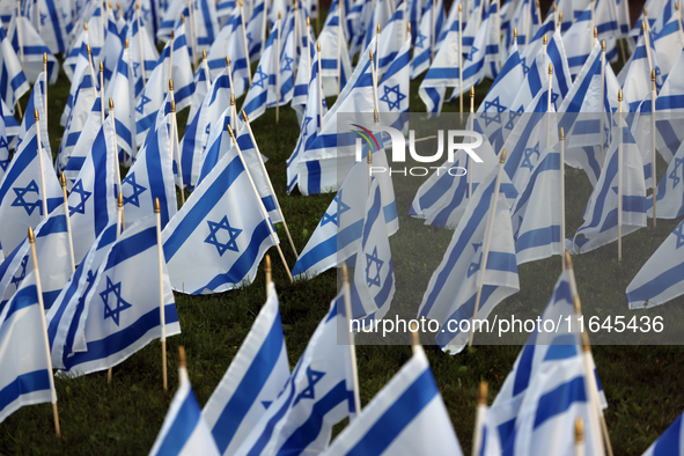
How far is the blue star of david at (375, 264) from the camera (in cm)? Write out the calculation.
Edges: (375, 246), (374, 285)
Real span ≈ 31.1 cm
Span in the image = √((375 − 374)² + (285 − 246)²) = 39 px
Focal length ≈ 700 px
Depth = focal length × real span ÷ span in the image = 700 × 31.1 ÷ 39 = 558.2 cm
